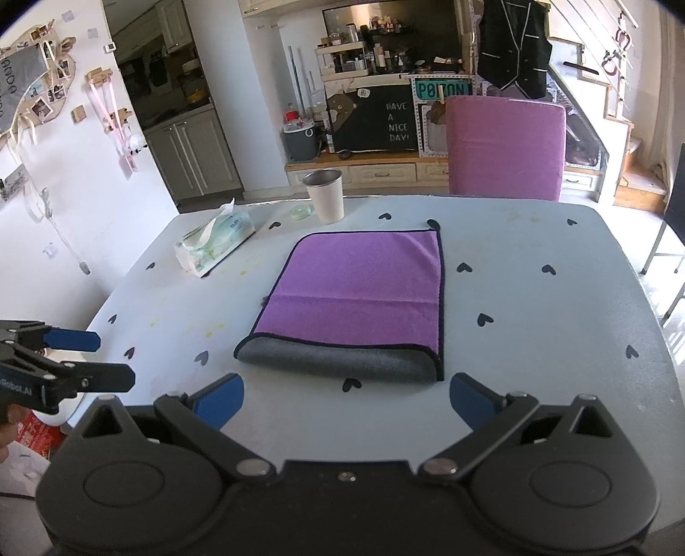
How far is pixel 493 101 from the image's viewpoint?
1415mm

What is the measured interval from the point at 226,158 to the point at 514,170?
2.170 m

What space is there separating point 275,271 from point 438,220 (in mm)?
345

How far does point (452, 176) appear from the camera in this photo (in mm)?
1813

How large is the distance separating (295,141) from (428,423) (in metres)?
2.313

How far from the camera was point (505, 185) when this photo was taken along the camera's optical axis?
1.725m

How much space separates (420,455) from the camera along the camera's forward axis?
329 millimetres

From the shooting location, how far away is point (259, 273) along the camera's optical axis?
0.609 m

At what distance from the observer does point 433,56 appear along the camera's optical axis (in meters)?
1.757

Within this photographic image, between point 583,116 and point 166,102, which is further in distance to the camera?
point 166,102

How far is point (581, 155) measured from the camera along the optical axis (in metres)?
1.643

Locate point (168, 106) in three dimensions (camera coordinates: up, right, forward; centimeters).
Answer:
(180.8, -171.2, 226.9)

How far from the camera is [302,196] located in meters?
2.403

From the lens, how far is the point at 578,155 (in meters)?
1.653

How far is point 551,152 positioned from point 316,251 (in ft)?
5.792

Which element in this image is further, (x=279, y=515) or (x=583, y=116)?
(x=583, y=116)

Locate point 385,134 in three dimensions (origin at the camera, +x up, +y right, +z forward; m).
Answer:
(1.134, 0.257, 2.012)

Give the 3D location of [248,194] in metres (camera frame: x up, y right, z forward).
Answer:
(0.881, -0.867, 2.544)

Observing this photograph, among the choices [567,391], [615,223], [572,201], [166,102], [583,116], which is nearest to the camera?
[567,391]

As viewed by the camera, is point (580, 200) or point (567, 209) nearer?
point (567, 209)

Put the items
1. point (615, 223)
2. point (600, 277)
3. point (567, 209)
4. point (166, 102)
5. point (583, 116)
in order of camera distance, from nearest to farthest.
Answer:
point (600, 277) → point (567, 209) → point (583, 116) → point (615, 223) → point (166, 102)

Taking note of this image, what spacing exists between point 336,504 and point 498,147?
6.539 ft

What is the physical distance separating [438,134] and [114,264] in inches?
77.97
